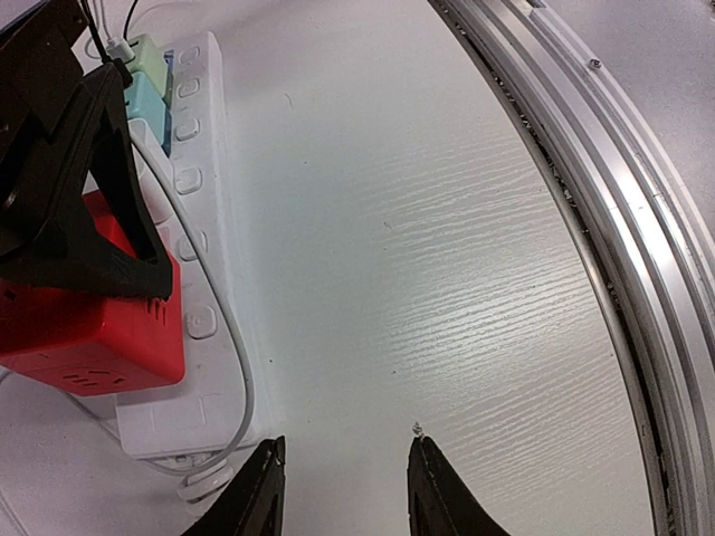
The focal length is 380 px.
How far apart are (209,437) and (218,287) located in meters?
0.073

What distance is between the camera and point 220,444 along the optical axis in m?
0.155

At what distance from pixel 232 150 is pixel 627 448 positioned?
1.044 feet

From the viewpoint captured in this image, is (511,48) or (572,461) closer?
(572,461)

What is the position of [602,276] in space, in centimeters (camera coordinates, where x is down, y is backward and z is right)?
(0.9, -19.9, 15.8)

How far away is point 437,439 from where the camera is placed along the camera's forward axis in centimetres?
17.7

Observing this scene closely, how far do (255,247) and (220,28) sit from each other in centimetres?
24.2

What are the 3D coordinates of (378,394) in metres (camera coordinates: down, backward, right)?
(0.069, -0.187, 0.016)

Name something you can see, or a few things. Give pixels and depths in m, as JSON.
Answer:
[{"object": "plug", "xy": [78, 324], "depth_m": 0.093}, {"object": "strip", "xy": [201, 222], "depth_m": 0.195}]

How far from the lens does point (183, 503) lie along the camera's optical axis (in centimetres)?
17.0

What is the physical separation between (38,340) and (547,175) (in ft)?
0.917

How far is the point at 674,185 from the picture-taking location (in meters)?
0.203

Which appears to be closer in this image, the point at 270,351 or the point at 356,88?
the point at 270,351

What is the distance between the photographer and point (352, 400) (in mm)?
187

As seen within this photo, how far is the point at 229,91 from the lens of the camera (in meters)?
0.271

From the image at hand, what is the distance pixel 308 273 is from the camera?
0.213m

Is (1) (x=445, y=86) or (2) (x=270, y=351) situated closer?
(2) (x=270, y=351)

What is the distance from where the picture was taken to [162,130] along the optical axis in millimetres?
204
